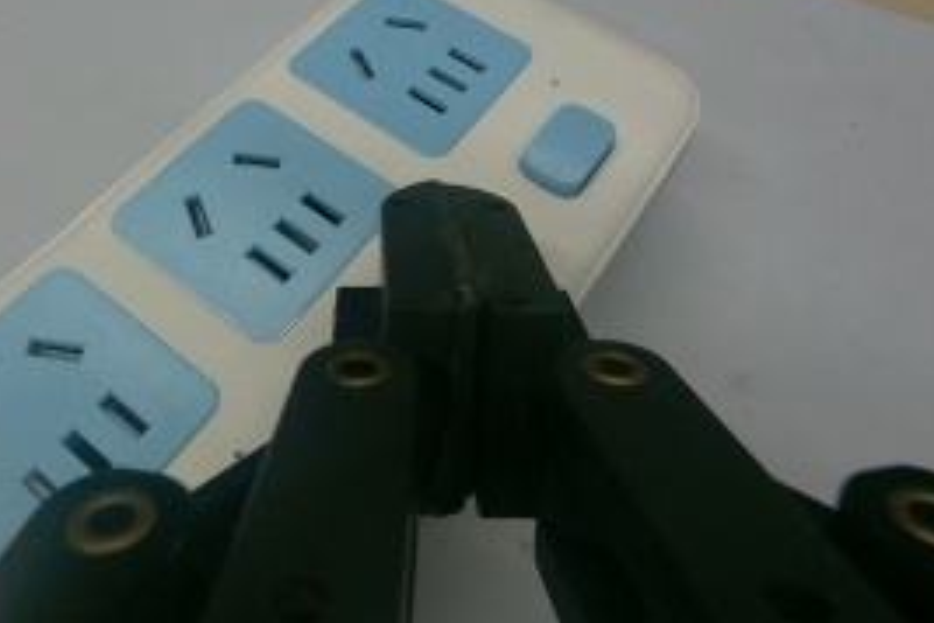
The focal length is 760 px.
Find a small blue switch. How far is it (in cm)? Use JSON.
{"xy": [564, 152], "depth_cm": 12.8}
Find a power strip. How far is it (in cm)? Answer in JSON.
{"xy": [617, 82], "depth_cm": 13.9}
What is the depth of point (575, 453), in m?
0.067
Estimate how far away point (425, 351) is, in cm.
7.7
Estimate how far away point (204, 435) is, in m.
0.101
